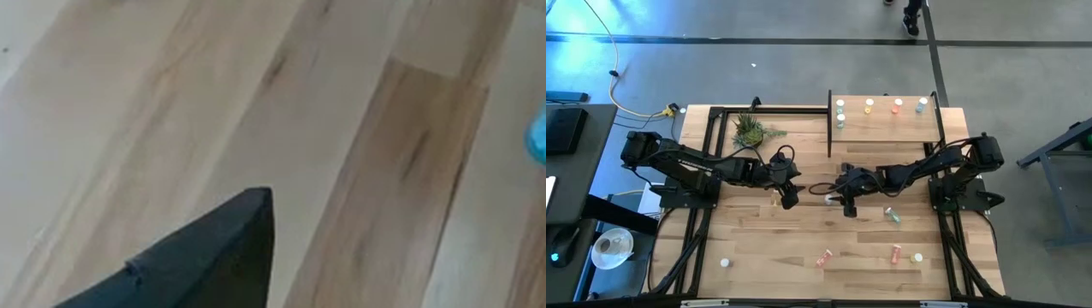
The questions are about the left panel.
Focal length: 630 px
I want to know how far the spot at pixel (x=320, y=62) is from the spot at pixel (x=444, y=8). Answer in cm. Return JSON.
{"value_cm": 6.0}

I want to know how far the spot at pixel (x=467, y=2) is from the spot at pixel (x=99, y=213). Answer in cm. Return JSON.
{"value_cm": 16.9}

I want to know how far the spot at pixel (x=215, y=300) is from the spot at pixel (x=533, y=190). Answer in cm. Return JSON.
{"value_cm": 17.8}

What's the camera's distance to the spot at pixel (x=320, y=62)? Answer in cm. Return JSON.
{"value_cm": 25.1}

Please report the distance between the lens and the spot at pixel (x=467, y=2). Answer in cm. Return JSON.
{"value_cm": 25.9}

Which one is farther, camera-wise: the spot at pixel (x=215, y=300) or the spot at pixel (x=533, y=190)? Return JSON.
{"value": "spot at pixel (x=533, y=190)"}

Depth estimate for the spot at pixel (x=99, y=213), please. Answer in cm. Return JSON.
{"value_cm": 23.2}

